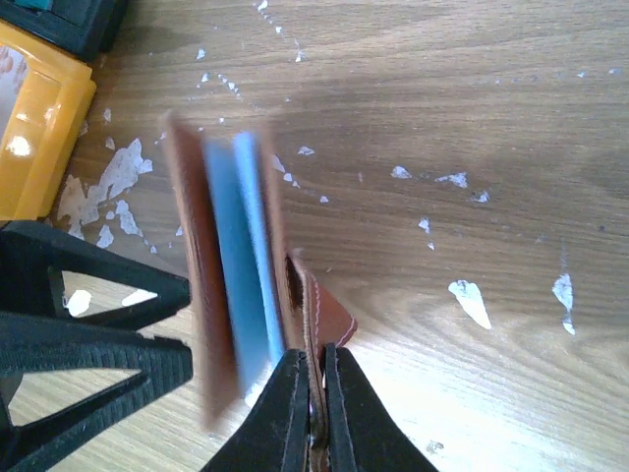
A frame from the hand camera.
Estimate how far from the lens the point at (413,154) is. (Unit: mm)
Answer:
Approximately 171 millimeters.
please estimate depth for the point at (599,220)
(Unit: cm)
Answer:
Roughly 14.3 centimeters from the viewpoint.
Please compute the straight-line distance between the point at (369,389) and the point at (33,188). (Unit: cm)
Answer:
My estimate is 25.4 centimeters.
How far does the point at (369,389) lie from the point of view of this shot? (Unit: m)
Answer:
Approximately 0.071 meters.
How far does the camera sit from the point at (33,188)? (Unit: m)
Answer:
About 0.235 meters.
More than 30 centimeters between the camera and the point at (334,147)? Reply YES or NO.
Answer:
NO.
